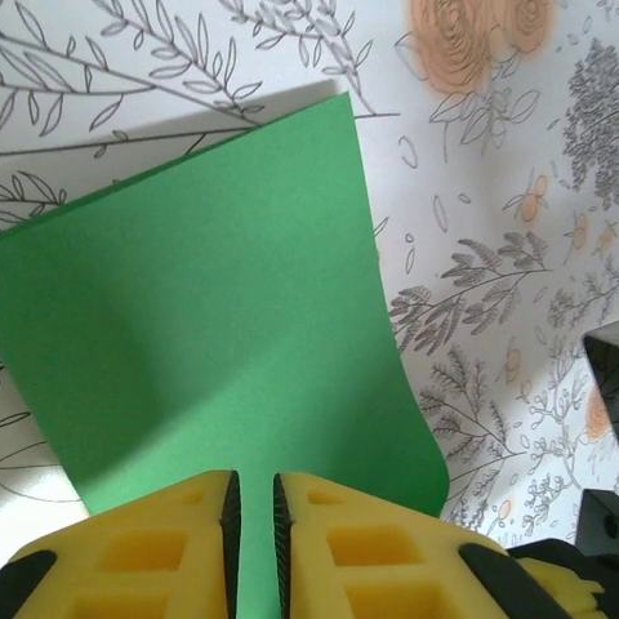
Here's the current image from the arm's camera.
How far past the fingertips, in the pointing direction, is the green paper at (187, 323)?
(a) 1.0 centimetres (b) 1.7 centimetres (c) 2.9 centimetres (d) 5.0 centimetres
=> c
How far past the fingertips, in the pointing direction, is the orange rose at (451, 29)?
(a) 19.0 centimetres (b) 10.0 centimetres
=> b
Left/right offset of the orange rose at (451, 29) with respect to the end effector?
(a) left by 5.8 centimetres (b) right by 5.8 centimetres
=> b
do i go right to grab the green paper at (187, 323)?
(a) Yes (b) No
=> b
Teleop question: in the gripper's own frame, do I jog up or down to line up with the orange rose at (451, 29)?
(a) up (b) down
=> a
